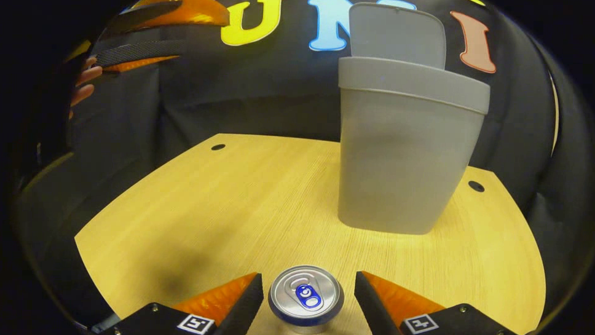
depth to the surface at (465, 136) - 167 mm
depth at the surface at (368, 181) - 246 mm
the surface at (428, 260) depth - 216 mm
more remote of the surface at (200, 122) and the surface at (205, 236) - the surface at (200, 122)
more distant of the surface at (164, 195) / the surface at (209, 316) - the surface at (164, 195)
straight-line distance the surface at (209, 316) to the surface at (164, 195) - 456 mm
